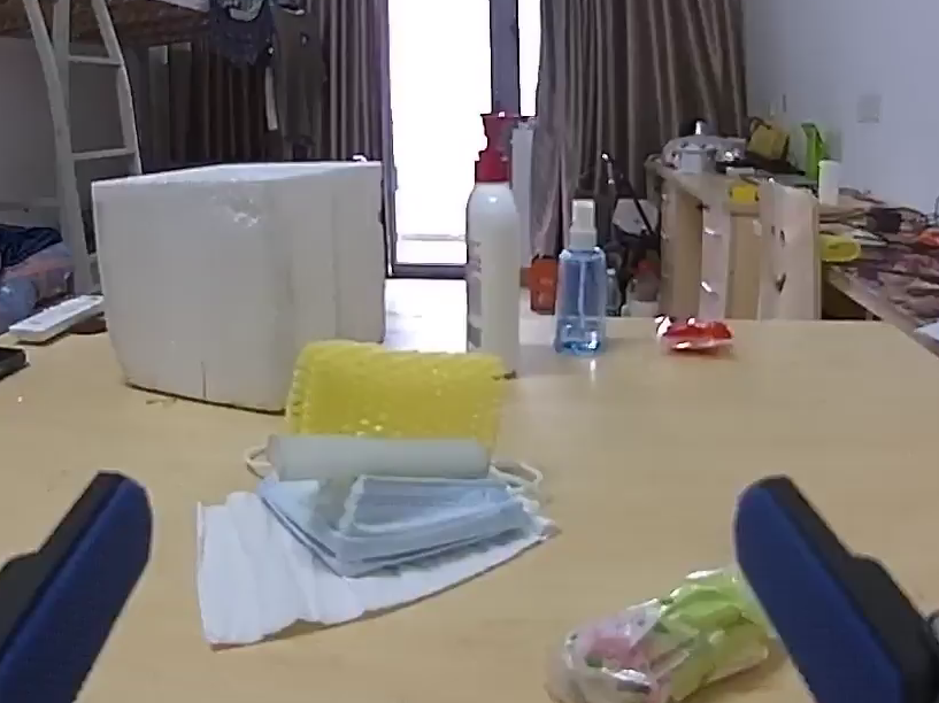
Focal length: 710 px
The real-world distance between the small wrapped green-pink packet at pixel (666, 651) and the white foam box at pixel (240, 290) is approximately 35 cm.
Looking through the camera, the spray bottle at pixel (579, 284) is about 58 cm away.
Comparing how far the wooden table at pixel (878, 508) and the red snack packet at pixel (697, 335) are from the camera, the nearer is the wooden table.
Measured from the camera, the closer of the lotion pump bottle at pixel (493, 261) and the white tissue is the white tissue.
Width-wise, the yellow sponge comes in at 4 cm.
